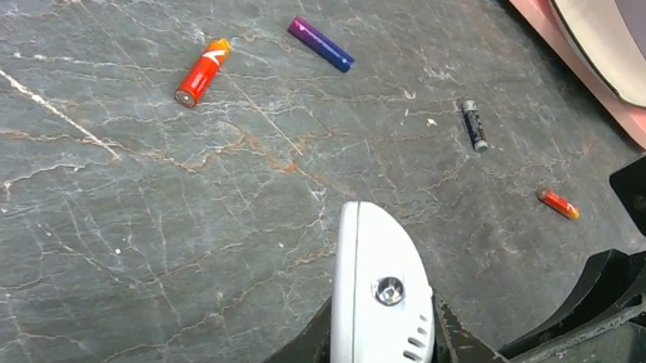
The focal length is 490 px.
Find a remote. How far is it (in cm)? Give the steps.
Location: (377, 268)
Endpoints: (331, 344), (433, 347)
Size in the image = √((433 - 331)² + (347 - 344)²) = 102 px
Physical size ≈ 1.9 cm
Depth = focal length · physical size / size in the image = 490 · 1.9 / 102 = 9.1 cm
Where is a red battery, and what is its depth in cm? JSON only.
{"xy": [202, 73], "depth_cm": 22.9}
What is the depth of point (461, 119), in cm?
37.5
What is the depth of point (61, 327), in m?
0.16
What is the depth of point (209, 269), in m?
0.20
